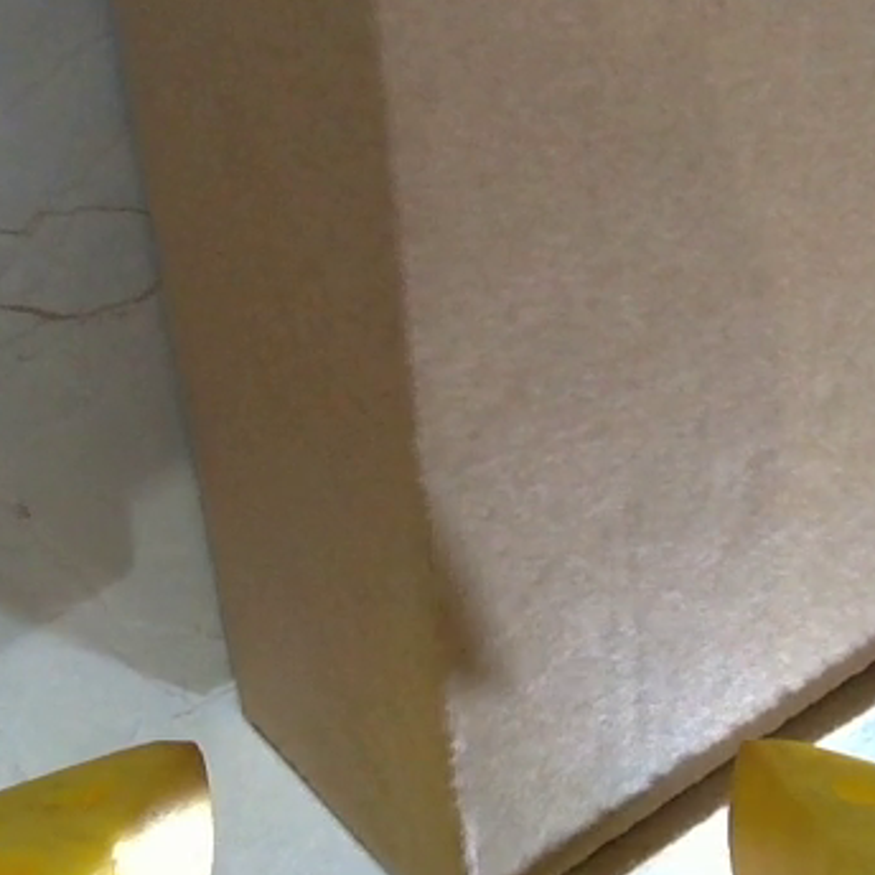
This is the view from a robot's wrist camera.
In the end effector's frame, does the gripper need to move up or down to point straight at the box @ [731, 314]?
Move up.
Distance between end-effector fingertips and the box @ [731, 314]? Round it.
Close to 5 cm.
